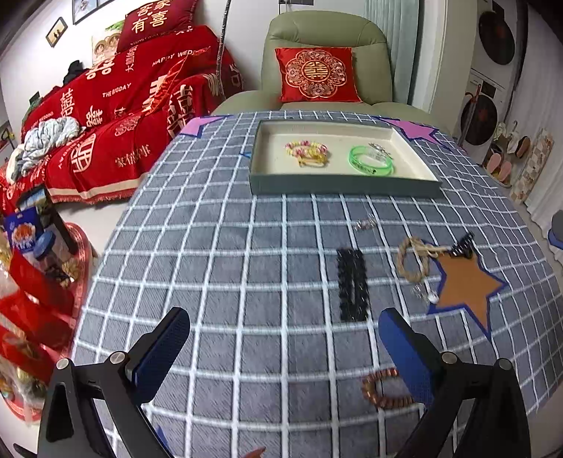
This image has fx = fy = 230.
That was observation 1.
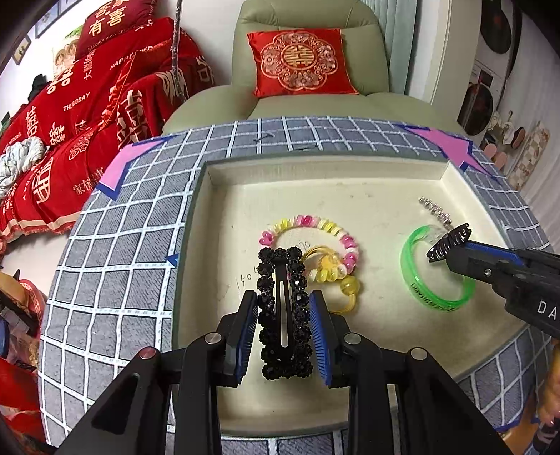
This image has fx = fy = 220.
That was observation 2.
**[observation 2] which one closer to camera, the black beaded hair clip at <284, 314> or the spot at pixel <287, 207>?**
The black beaded hair clip at <284, 314>.

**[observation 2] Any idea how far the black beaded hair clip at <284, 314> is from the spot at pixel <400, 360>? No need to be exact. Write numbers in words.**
Seven centimetres.

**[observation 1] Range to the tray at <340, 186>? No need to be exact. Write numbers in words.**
Thirty centimetres.

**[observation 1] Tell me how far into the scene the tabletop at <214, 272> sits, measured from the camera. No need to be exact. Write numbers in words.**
Twenty-three centimetres.

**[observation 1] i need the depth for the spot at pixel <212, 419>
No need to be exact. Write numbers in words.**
Thirteen centimetres.

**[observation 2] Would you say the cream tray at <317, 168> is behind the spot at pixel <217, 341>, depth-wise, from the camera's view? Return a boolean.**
True

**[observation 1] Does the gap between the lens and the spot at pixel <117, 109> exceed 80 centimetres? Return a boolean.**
True

